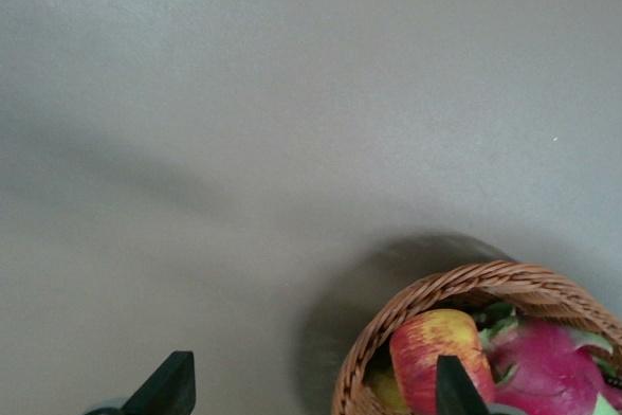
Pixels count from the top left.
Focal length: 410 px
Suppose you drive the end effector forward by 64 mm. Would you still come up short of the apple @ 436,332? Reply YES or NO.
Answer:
YES
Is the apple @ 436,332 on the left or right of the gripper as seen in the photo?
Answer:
right
